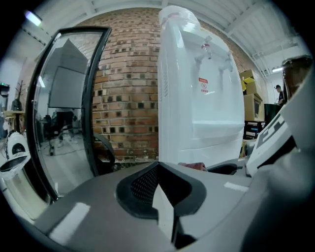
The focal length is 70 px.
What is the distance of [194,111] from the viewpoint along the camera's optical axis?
0.17m

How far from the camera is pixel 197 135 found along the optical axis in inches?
5.90

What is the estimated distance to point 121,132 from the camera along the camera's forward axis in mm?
535

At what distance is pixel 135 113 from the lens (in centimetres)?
53.6

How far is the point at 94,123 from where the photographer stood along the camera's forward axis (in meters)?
0.50

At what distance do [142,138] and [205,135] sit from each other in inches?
18.59

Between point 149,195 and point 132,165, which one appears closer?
point 149,195

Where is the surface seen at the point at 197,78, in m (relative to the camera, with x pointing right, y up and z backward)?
(0.115, 0.136, -0.171)

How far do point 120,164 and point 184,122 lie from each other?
2.042 ft

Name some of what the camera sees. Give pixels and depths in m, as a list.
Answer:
- dispenser (194,93): 0.172 m

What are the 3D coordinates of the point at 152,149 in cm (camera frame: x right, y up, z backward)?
(-3.7, -18.9, -58.1)

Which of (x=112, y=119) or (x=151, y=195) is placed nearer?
(x=151, y=195)

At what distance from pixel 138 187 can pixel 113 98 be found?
0.60 meters

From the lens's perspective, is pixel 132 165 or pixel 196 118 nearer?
pixel 196 118

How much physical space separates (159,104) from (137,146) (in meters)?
0.37

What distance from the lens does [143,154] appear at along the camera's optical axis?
1.884 ft

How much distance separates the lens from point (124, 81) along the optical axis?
49.9 centimetres

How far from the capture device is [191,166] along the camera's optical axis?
0.12 meters
